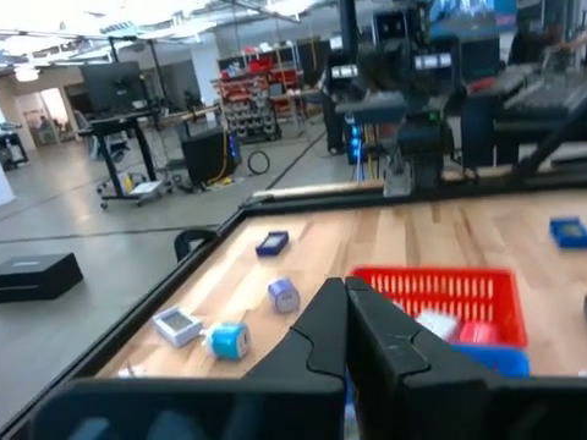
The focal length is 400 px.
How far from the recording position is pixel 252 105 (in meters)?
5.206

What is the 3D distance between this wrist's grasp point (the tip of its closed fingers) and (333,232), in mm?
549

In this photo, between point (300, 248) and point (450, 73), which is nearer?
point (450, 73)

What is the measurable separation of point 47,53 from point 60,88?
1.402 ft

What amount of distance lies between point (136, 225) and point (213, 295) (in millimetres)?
3396

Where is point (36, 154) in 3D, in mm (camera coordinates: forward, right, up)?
(5706, -3645, 926)

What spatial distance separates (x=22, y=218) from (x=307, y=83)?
382.2 centimetres

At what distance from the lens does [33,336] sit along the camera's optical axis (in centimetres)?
215.9

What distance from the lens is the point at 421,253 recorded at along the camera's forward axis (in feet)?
1.749

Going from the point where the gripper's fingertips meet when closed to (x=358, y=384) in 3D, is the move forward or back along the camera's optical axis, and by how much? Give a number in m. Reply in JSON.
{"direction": "back", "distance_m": 0.025}

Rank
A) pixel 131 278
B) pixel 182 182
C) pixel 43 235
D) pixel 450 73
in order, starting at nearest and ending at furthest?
pixel 450 73, pixel 131 278, pixel 43 235, pixel 182 182

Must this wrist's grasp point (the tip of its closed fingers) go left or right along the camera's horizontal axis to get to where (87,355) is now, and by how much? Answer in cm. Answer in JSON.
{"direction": "left", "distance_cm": 23.6}

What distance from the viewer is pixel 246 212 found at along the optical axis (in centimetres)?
80.4

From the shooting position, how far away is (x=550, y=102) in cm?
87.7

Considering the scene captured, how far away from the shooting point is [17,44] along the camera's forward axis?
194.86 inches

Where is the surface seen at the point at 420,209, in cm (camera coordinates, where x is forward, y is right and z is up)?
(67.8, 21.9, 1.8)

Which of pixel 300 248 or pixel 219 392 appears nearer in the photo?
pixel 219 392

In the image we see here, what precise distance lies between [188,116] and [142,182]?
97.9 centimetres

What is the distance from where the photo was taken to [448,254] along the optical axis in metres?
0.516

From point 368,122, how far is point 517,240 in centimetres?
67.6

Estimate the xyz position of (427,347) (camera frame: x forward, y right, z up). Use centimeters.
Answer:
(6.5, 2.2, -2.1)

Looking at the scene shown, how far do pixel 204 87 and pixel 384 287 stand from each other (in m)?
5.210

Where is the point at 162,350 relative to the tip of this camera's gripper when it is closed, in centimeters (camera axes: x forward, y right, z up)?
(32.9, -15.8, -12.3)

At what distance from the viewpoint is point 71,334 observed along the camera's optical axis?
2113mm

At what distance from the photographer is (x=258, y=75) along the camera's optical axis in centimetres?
506.2

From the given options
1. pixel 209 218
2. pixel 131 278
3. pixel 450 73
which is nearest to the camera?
pixel 450 73
